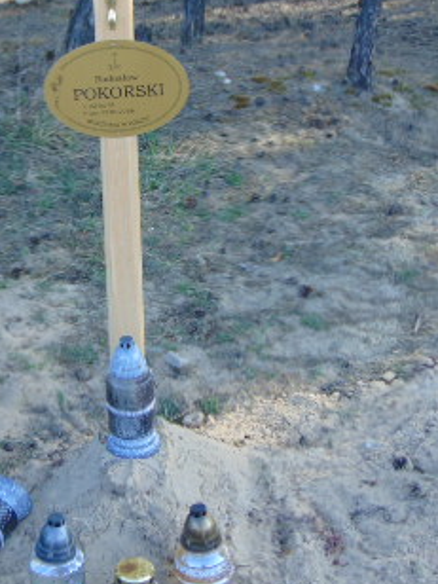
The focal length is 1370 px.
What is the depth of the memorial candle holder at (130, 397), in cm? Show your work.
Edges: (131, 336), (134, 459)
Actual span ≈ 23.7 cm
Span in the image = √((134 - 131)² + (459 - 336)²) = 123 px
Distance = focal length × actual span / span in the image = 1370 × 23.7 / 123 = 264.0 cm
